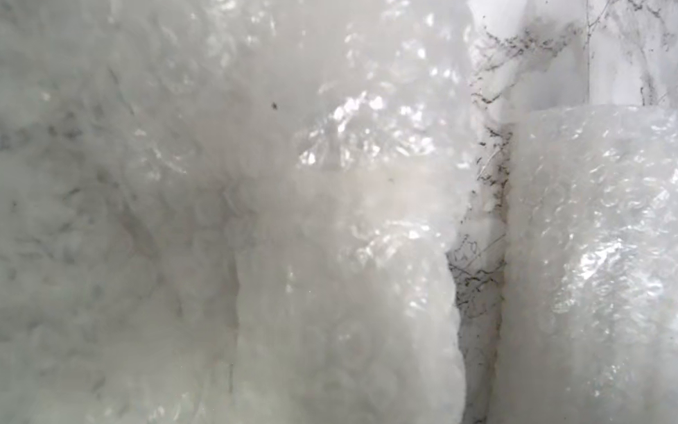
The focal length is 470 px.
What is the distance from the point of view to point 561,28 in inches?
11.20

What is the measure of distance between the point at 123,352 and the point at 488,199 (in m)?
0.187

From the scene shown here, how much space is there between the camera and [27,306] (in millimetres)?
104

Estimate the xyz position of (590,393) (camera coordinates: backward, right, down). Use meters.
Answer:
(-0.212, 0.107, 0.073)

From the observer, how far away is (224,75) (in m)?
0.134

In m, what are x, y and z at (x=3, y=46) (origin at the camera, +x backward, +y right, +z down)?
(-0.097, -0.075, -0.035)

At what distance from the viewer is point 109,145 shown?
11.4 cm

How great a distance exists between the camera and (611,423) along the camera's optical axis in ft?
0.680

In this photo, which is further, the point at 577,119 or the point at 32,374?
the point at 577,119

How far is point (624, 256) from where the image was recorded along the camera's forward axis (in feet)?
0.691

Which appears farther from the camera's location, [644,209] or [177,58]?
[644,209]

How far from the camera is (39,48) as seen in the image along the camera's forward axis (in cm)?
10.2

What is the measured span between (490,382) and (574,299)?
0.228ft

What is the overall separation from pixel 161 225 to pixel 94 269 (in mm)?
20

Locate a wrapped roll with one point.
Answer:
[338, 368]

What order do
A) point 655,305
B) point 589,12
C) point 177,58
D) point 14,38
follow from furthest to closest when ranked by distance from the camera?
1. point 589,12
2. point 655,305
3. point 177,58
4. point 14,38

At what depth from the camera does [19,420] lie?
105 mm

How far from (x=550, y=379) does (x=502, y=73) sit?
0.139 m
